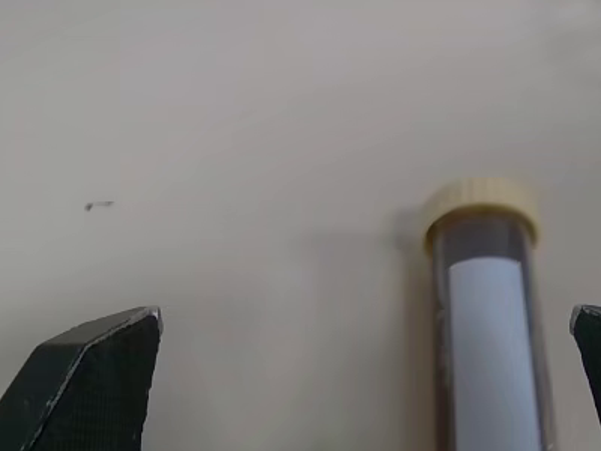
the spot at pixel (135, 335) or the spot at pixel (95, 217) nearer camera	The spot at pixel (135, 335).
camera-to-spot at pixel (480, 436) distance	12.6 centimeters.
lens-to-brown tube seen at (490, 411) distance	12.9 centimeters.
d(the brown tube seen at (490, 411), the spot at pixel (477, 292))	3.2 centimeters.
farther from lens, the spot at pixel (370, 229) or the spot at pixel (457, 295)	The spot at pixel (370, 229).
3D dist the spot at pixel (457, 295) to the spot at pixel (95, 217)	12.5 centimeters.
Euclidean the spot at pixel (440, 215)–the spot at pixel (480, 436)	6.7 centimeters.
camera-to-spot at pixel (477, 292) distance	15.0 centimeters.
